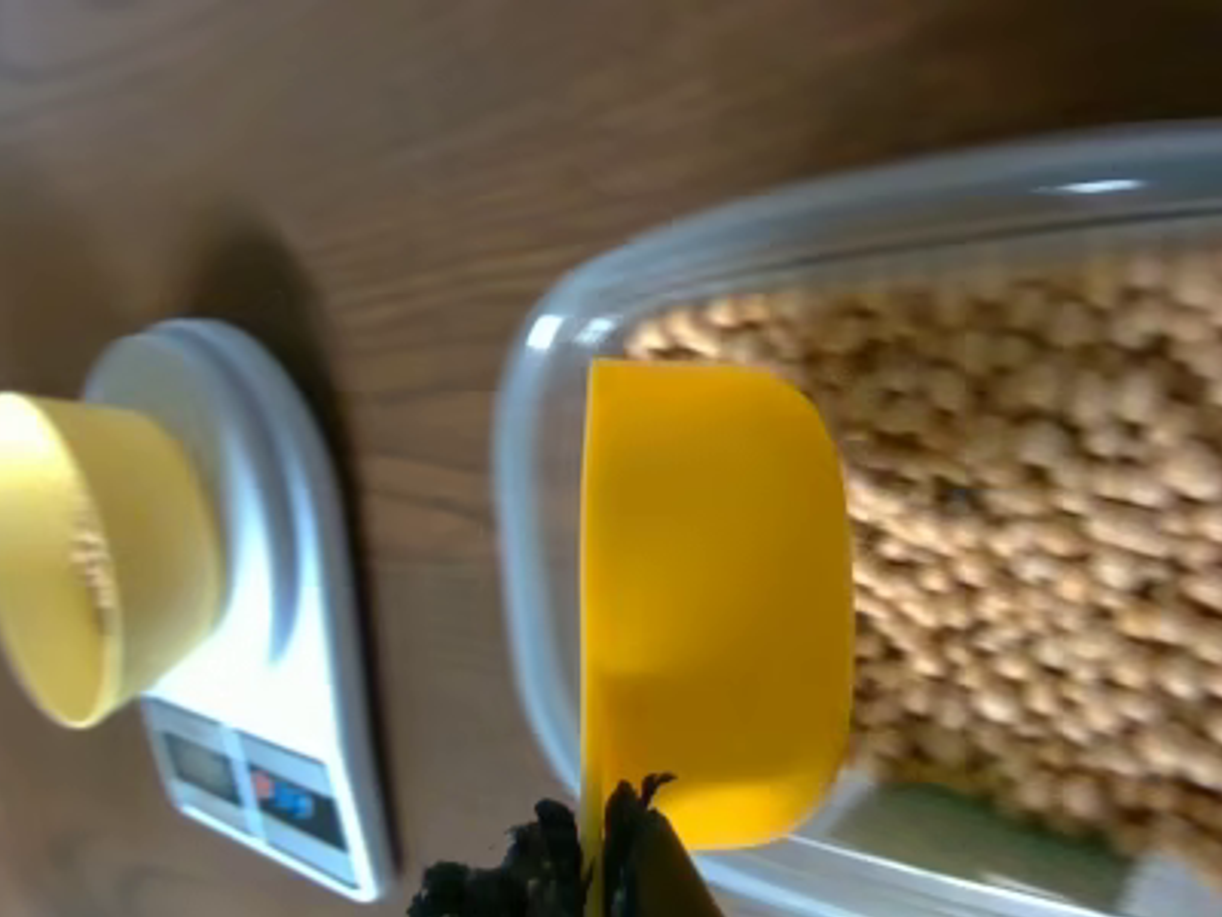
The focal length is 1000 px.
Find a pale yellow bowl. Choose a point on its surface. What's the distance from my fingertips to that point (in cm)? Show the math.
Where the fingertips would meet: pixel (563, 909), depth: about 9.5 cm
Pale yellow bowl: pixel (142, 515), depth: about 32.1 cm
Forward = object depth - fingertip depth = 32.1 - 9.5 = 22.6 cm
Right of the fingertips: about -13.7 cm
Down from the fingertips: about -4.4 cm
Distance = sqrt(forward^2 + right^2 + down^2) = sqrt(22.6^2 + (-13.7)^2 + (-4.4)^2) = 26.8 cm
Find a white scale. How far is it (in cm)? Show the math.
Position in the image: (258, 707)
Edge pixels: (189, 321), (288, 865)
Size in the image = sqrt((288 - 189)^2 + (865 - 321)^2) = 553 px
True size: about 22.1 cm
Distance from the camera = focal length * true size / size in the image = 1000 * 22.1 / 553 = 40.0 cm
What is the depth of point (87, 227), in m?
0.455
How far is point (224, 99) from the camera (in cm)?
36.5
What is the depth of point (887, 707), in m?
0.189
